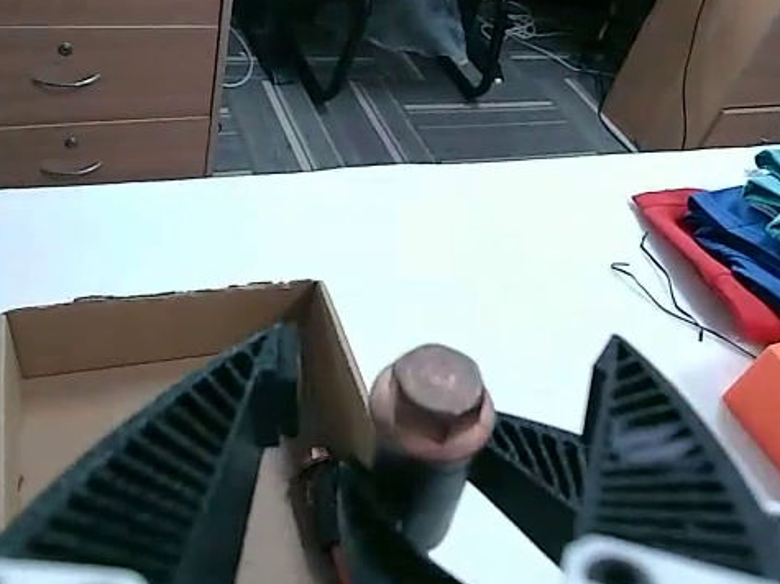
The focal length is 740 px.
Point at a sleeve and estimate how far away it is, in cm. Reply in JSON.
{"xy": [427, 489], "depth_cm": 13.2}
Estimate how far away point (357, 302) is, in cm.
44.1
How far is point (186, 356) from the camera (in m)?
0.386
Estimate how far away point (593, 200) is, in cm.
55.7
